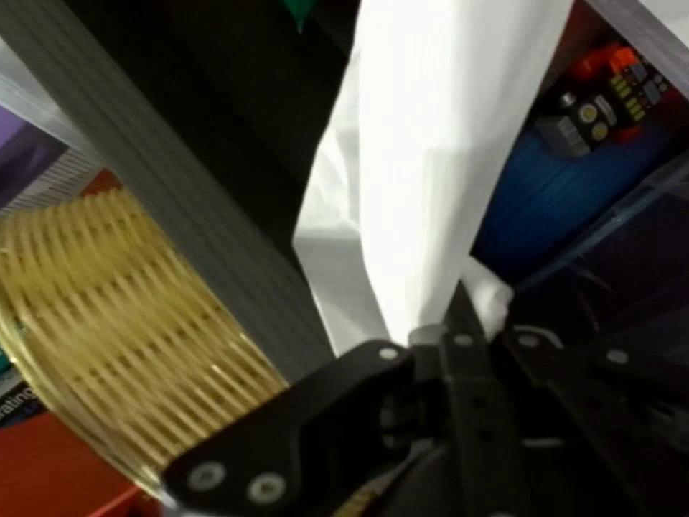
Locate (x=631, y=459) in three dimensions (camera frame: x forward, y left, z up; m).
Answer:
(0.078, -0.044, -0.031)

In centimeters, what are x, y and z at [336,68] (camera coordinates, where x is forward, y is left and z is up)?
(49.3, 0.7, 17.8)

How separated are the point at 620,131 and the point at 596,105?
24 millimetres

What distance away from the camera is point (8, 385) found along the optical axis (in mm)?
367

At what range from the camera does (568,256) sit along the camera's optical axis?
0.286 meters

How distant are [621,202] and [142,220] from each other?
231 millimetres

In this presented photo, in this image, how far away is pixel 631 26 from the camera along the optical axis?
0.777 ft

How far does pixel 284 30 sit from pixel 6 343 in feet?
1.352

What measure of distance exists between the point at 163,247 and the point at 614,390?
159 millimetres

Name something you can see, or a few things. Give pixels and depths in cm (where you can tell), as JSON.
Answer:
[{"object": "thin white sheet", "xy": [435, 158]}, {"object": "wicker basket", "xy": [120, 317], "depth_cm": 18.7}]

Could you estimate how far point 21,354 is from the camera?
0.177 metres

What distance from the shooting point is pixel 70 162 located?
360 mm

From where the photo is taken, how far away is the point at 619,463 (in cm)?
7.8

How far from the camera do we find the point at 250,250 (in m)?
0.174

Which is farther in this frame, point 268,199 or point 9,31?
point 268,199

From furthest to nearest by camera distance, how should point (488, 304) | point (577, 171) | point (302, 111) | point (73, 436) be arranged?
1. point (302, 111)
2. point (577, 171)
3. point (73, 436)
4. point (488, 304)

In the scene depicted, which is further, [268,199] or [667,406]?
[268,199]

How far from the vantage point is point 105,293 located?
190 mm
